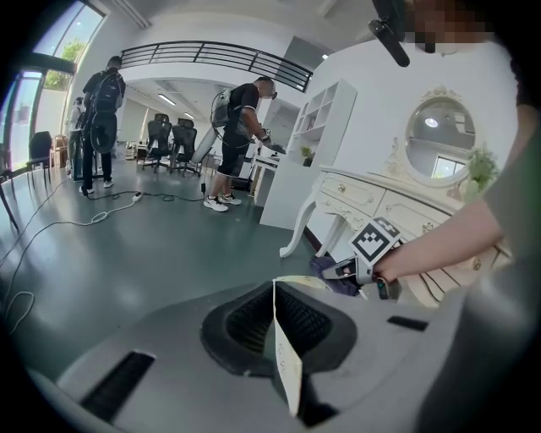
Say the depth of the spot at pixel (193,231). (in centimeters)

Approximately 95.9cm

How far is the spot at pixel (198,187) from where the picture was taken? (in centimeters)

Approximately 193.6cm

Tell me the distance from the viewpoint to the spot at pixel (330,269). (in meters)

Approximately 0.273m

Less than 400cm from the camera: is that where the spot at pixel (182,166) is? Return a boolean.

True

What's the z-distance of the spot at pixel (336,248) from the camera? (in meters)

Approximately 1.063m

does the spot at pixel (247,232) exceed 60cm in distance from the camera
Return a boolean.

True

